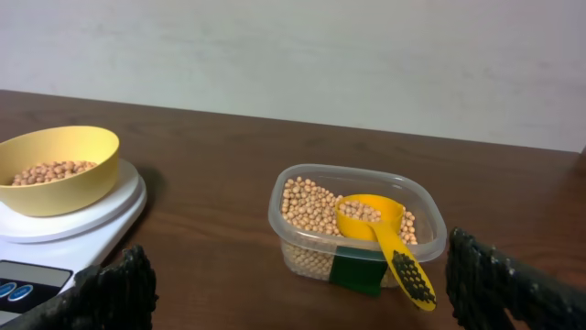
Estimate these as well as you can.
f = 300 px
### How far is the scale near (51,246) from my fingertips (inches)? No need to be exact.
Roughly 11 in

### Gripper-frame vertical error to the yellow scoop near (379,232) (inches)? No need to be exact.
Down 3 in

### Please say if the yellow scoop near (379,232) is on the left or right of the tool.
Right

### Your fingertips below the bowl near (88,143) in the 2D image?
Yes

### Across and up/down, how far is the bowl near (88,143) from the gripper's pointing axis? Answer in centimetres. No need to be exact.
Left 24 cm / down 5 cm

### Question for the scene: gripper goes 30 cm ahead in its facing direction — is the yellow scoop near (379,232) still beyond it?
No

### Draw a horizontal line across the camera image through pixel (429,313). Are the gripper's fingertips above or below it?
Above

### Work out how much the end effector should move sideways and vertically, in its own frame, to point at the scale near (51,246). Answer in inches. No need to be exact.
Left 9 in / down 4 in

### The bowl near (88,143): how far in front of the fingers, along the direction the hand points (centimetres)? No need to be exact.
Roughly 25 cm

